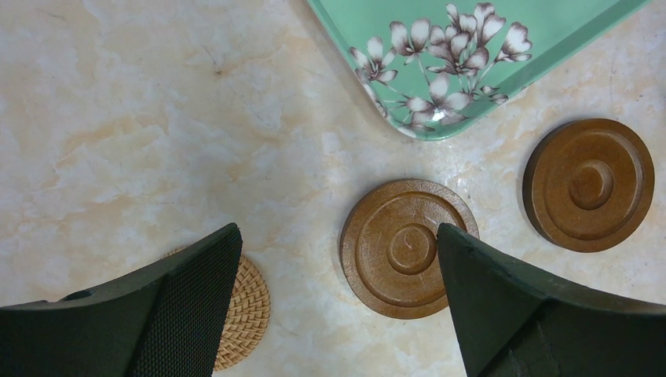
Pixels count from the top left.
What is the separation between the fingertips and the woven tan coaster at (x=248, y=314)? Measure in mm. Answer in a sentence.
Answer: The separation between the fingertips and the woven tan coaster at (x=248, y=314) measures 148 millimeters.
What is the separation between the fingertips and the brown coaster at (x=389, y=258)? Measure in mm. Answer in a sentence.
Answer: The separation between the fingertips and the brown coaster at (x=389, y=258) measures 124 millimeters.
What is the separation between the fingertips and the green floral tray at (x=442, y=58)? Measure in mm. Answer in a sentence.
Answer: The separation between the fingertips and the green floral tray measures 176 millimeters.
